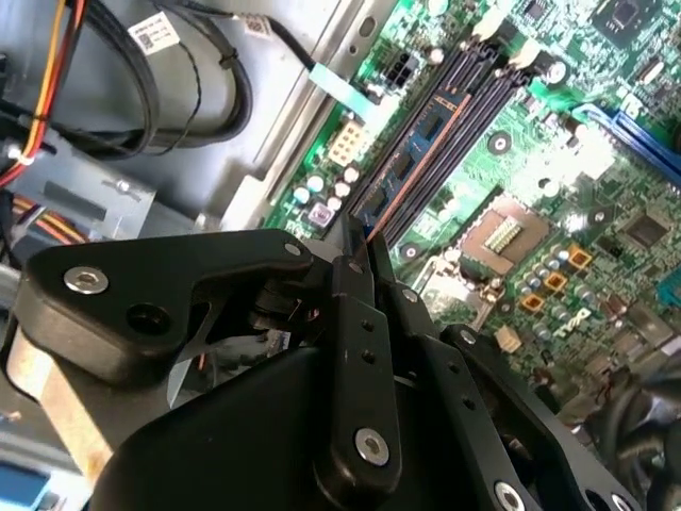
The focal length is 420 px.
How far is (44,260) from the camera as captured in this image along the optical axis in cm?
6.7

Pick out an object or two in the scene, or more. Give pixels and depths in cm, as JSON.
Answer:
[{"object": "ram", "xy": [421, 137], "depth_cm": 20.6}]

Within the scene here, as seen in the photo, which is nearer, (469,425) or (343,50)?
(469,425)

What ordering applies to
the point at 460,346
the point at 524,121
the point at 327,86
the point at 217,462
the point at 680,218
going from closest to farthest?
the point at 217,462
the point at 460,346
the point at 327,86
the point at 524,121
the point at 680,218

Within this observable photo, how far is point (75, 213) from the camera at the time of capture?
0.612 feet

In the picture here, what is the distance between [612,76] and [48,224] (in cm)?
28.8

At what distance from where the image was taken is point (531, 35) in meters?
0.19

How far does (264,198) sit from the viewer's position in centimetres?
23.8

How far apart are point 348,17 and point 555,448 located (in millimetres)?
193

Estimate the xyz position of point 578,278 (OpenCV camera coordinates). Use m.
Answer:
(0.145, 0.014, 0.254)

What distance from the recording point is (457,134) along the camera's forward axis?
0.20m

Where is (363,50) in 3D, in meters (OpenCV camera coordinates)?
(0.011, -0.097, 0.199)

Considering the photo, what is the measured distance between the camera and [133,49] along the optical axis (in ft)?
0.57

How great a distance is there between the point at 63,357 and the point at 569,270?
25.9 cm

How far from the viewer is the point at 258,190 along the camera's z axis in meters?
0.23

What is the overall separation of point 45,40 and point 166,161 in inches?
2.99

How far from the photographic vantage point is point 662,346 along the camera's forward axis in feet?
0.78

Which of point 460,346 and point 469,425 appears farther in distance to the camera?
point 460,346
